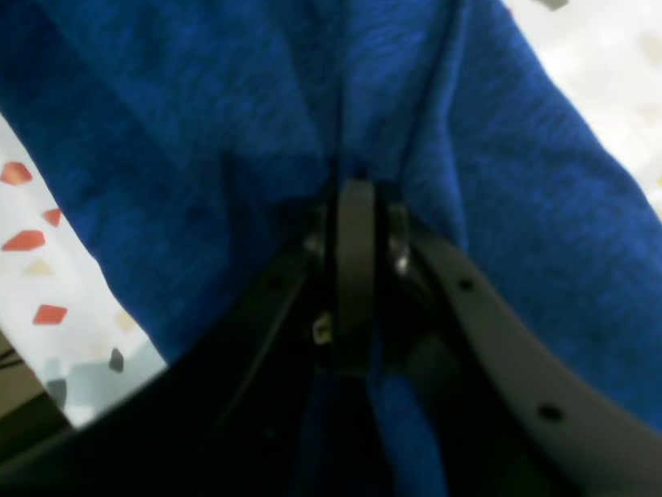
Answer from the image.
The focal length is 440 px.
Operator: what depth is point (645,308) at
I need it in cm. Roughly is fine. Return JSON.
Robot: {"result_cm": 11}
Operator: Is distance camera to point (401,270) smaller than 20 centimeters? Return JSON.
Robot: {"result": true}
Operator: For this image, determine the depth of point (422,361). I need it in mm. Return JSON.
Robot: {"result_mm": 92}
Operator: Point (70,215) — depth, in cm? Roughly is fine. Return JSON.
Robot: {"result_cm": 14}
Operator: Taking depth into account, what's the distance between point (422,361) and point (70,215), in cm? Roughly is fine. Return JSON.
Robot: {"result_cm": 11}
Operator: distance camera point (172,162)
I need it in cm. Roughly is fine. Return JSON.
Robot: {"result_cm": 13}
